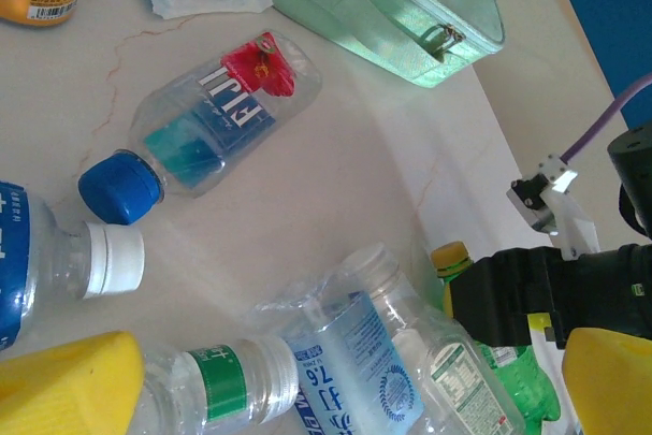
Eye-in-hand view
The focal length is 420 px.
<question>Teleop check — nudging the hand 320 millimetres forward, would it still be short of the green bottle at pixel 517,367? Reply YES or NO.</question>
<answer>NO</answer>
<question>How far do the arm's fingertips sit from the blue label at pixel 15,227, in mm? Leave out the unit.</question>
<answer>122</answer>
<question>left/right distance from the fingertips to the green bottle at pixel 517,367
Report lengths in mm.</question>
<answer>right by 125</answer>
